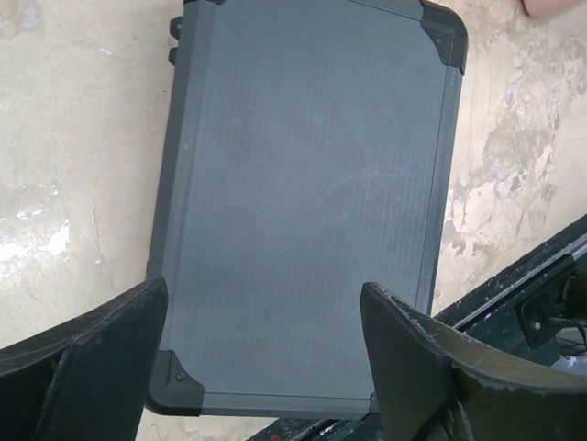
In the comparison between pixel (x=383, y=367) and pixel (x=223, y=28), the closer to the camera is pixel (x=383, y=367).
The camera sees pixel (x=513, y=42) at a depth of 50.7 cm.
Looking at pixel (x=46, y=304) and pixel (x=261, y=288), the one further back is pixel (x=46, y=304).
Along the depth axis, pixel (x=492, y=41) lies beyond pixel (x=329, y=52) by 21.4 cm.
The distance separating pixel (x=513, y=42) and pixel (x=261, y=288) is roughly 46.9 cm.
